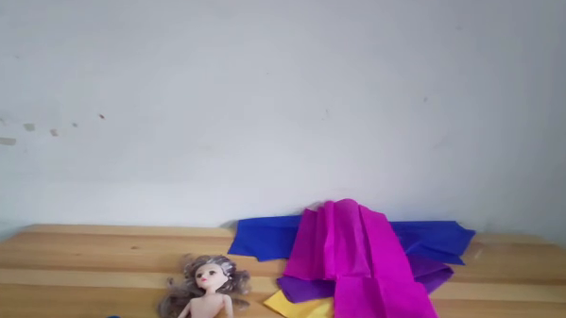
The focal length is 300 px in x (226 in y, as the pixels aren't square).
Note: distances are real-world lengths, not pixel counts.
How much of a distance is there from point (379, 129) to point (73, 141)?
0.640 meters

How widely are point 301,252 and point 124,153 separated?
17.99 inches

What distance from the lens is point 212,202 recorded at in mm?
656

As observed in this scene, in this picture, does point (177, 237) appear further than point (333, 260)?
Yes

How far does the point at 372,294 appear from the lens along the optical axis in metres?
0.435

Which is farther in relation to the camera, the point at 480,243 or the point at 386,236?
the point at 480,243

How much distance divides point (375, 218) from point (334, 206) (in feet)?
0.305

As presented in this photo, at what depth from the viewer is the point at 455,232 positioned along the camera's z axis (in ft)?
2.047

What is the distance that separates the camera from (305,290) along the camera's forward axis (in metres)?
0.456

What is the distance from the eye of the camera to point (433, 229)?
63.0cm

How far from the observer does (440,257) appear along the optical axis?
22.36 inches

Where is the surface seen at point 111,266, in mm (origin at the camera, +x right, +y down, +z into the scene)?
(-322, 264, 491)

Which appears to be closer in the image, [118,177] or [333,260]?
[333,260]

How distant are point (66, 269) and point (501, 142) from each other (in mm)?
959

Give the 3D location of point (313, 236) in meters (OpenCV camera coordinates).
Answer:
(0.062, 0.208, 0.588)

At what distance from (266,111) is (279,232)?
1.114 ft

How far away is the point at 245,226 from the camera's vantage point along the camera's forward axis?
654 mm

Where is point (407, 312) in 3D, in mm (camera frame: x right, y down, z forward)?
(177, 288, 408)

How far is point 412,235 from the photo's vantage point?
23.86 inches

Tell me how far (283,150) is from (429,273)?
40.9 centimetres

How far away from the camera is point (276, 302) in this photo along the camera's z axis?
1.392 ft
